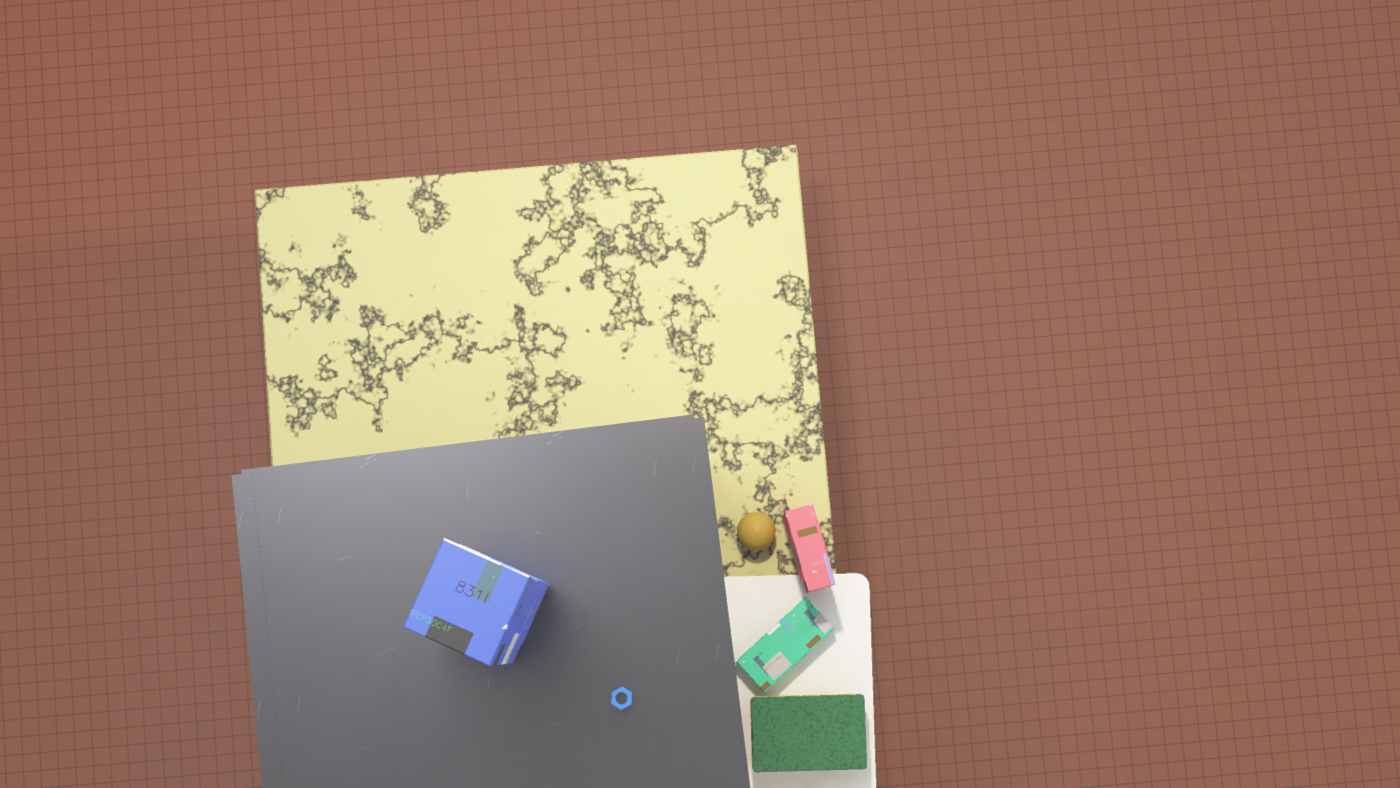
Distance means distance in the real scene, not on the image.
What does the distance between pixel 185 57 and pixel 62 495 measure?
2.186 ft

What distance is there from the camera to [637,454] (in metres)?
1.733

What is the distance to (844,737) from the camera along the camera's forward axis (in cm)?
207.0

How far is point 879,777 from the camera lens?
115.43 inches

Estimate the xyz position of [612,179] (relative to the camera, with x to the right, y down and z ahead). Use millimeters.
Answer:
(-92, -225, 2174)

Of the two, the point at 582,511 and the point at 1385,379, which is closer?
the point at 582,511

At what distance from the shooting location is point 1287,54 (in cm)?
305.6

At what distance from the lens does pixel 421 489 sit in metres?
1.729

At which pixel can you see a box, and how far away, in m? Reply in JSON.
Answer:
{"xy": [785, 644], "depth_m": 2.096}

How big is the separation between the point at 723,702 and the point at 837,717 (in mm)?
389

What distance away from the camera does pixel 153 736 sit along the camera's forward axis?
2939 mm

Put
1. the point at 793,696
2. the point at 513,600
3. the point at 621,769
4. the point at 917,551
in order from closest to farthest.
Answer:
the point at 513,600, the point at 621,769, the point at 793,696, the point at 917,551

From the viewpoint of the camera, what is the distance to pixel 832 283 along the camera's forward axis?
9.893 ft

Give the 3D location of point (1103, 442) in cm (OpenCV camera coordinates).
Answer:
(58.2, 7.0, 298.8)

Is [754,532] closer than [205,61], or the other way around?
[754,532]

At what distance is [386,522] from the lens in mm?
1726

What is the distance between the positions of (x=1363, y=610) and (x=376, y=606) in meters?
1.743

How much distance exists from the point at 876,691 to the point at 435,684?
1335 millimetres
